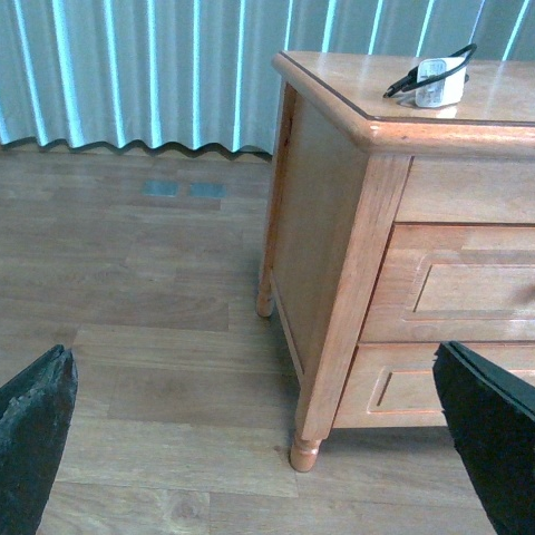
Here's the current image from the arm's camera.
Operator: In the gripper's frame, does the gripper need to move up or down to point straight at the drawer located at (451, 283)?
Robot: down
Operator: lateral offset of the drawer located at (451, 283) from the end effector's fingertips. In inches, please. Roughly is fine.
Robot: 10 in right
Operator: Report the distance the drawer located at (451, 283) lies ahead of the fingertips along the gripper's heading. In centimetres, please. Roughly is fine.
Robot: ~32 cm
